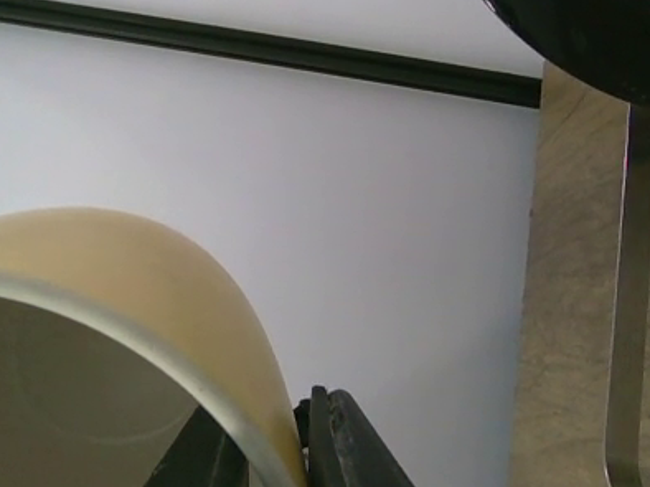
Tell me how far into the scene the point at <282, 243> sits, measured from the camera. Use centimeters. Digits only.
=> 77.2
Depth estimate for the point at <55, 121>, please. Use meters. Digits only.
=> 0.776
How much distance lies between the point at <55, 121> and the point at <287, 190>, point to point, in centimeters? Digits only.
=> 30.7
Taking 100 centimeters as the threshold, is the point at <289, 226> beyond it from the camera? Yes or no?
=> no
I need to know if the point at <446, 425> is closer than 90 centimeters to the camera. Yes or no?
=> yes
